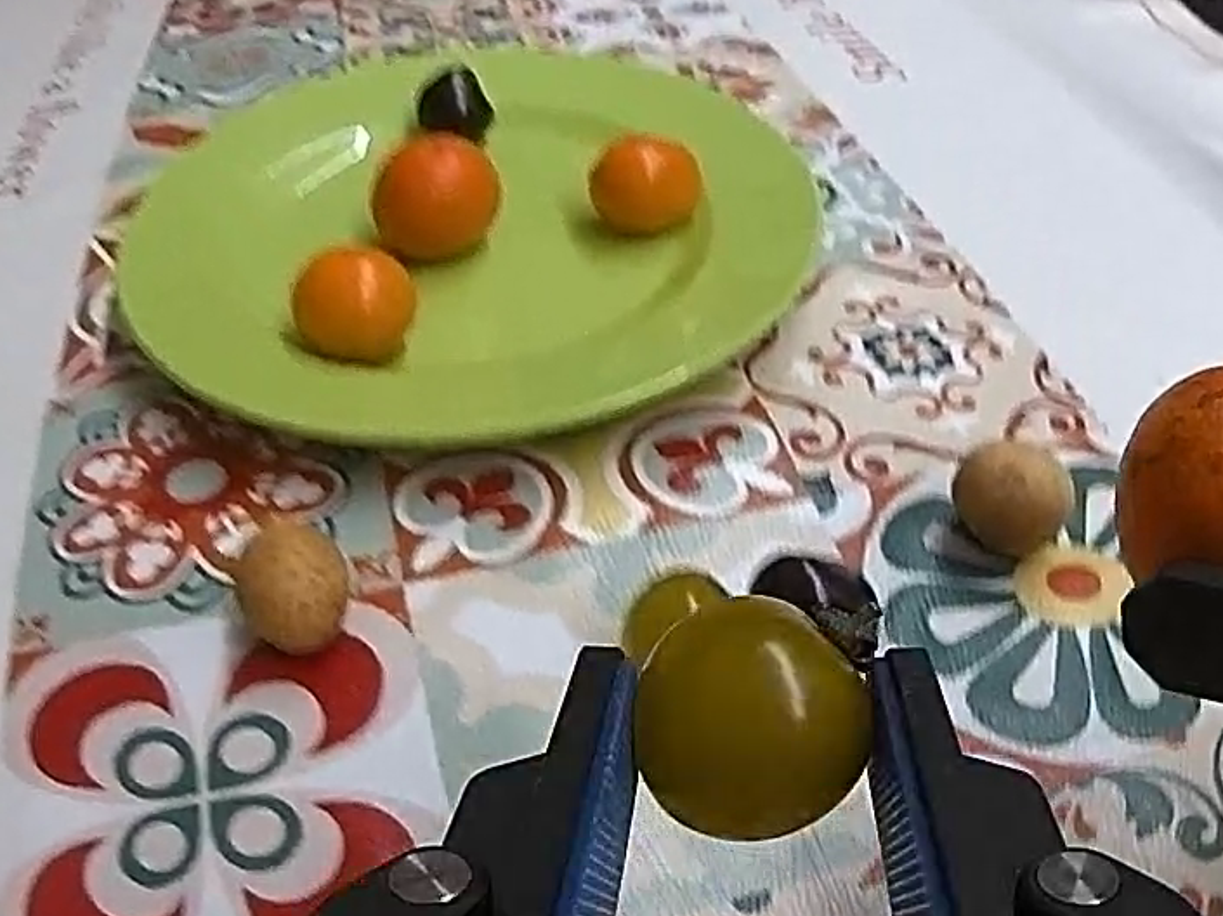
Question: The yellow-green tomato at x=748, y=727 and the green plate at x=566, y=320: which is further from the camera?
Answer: green plate

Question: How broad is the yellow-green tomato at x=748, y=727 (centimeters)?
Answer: 2.6

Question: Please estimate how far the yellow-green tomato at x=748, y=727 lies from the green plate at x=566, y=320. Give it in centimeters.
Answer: 20.4

